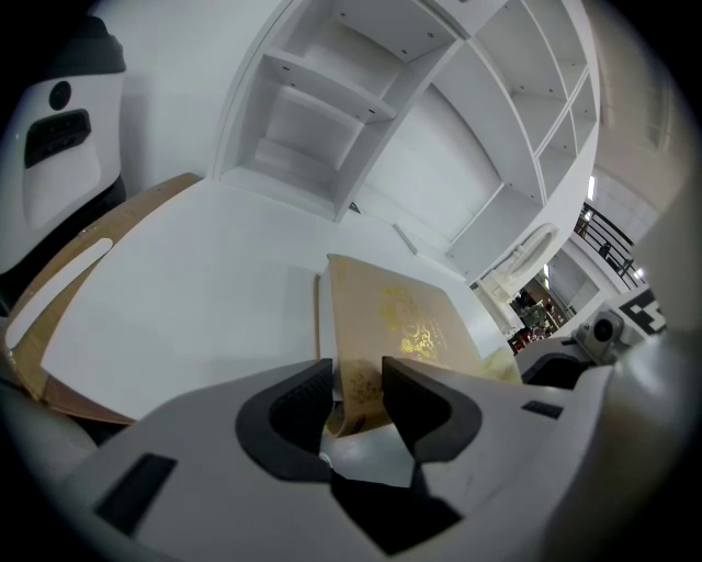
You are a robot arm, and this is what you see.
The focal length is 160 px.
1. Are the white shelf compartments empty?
Yes, they look empty.
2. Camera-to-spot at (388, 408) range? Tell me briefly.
The spot at (388, 408) is at a depth of 9.8 cm.
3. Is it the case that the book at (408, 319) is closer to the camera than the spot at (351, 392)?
no
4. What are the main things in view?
Gripper fingers, a tan book-like object, a white tabletop, white shelves, a white and black machine, and a railing.
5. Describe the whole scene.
A gripper with black fingers is at a tan book-like object with a gold design, which rests on a white surface. Empty white shelves stand behind it, and a white and black machine is at the left. On the right, the view opens onto a larger indoor space with a railing and lights.
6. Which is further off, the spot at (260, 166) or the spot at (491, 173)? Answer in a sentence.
Comparing the spot at (260, 166) with the spot at (491, 173), the object at greater depth is the spot at (491, 173).
